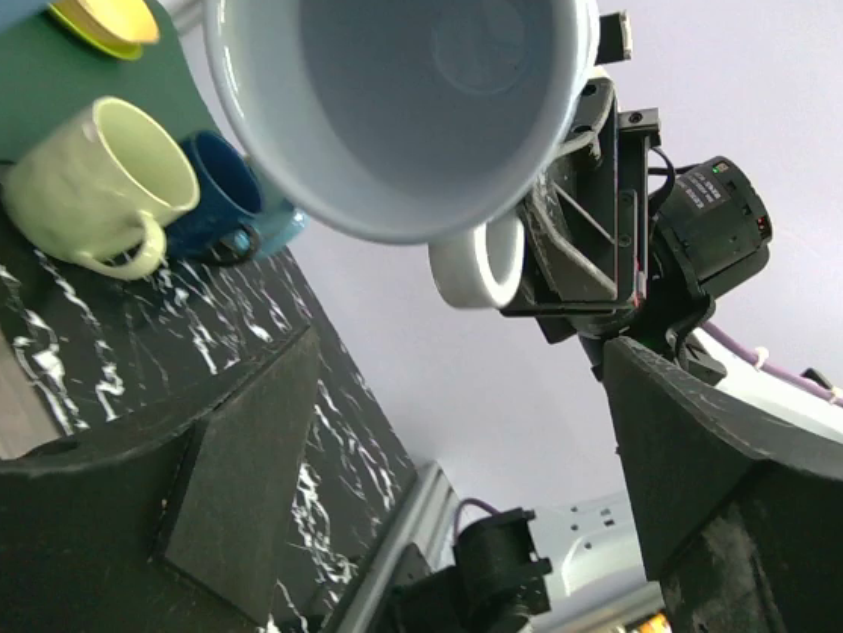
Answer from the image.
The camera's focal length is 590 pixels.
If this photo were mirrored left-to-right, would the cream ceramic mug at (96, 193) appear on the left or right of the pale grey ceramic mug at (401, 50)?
right
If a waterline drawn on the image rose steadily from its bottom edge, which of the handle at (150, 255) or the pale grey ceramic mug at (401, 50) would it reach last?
the pale grey ceramic mug
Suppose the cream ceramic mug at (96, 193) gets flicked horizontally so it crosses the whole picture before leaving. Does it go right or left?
right
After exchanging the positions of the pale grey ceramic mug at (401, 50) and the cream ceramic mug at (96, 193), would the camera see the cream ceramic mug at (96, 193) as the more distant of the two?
no
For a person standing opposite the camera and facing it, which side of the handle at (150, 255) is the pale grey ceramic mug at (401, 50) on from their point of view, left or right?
left
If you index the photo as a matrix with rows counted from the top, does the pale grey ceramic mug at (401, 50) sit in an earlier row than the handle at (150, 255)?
yes
